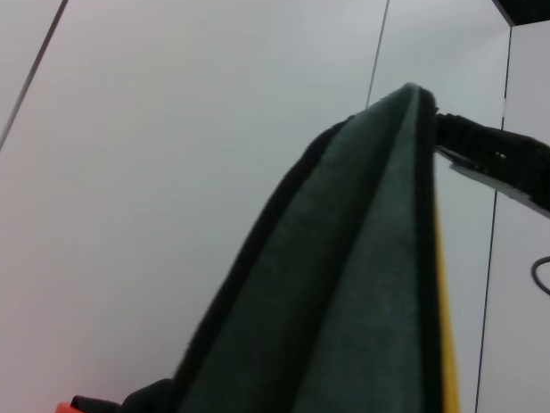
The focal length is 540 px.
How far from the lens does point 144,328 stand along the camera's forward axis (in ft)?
1.57

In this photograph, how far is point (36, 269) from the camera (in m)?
0.42

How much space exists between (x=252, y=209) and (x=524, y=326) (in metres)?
0.55

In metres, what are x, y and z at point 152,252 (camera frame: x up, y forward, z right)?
(-0.042, 0.489, -0.110)

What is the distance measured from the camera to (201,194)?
1.745 feet

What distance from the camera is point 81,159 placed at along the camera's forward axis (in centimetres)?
44.8

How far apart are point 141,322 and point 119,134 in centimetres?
16.5

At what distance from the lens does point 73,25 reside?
45.8cm

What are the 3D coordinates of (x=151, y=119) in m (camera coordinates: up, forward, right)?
(0.079, 0.498, -0.112)

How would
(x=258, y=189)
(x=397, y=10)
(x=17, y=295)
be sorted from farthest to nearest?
1. (x=397, y=10)
2. (x=258, y=189)
3. (x=17, y=295)

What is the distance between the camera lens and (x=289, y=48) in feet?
2.11

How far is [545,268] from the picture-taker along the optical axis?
2.959ft

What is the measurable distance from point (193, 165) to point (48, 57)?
15.7 cm

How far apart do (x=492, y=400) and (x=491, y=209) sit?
1.031ft

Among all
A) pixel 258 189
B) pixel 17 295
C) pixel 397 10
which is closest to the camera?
pixel 17 295

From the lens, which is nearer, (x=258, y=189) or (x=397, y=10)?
(x=258, y=189)

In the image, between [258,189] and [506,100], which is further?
[506,100]

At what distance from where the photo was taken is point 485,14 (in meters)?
1.03

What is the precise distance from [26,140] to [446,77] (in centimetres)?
68.2

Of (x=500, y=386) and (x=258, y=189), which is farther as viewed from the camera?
(x=500, y=386)

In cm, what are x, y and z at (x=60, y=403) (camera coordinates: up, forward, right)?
(-14.7, 40.6, -16.0)

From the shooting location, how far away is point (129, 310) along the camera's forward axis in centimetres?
46.8

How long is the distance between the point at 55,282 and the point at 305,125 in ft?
1.12
